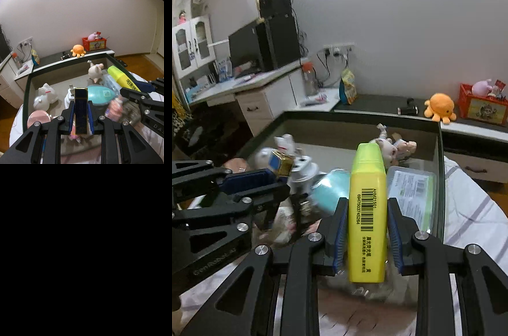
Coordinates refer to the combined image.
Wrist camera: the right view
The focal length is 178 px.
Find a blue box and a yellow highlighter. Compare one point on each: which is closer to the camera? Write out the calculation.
Blue box: at (279, 163), depth ≈ 15.0 cm
Yellow highlighter: at (369, 206), depth ≈ 10.4 cm
Compare the depths: 10.4 < 15.0
Answer: yellow highlighter
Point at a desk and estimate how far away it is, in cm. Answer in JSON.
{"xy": [255, 91], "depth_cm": 82.5}
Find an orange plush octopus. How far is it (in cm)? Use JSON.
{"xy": [441, 107], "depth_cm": 86.1}
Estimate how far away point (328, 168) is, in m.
0.25
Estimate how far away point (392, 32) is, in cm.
89.7
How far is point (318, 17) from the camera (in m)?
0.91
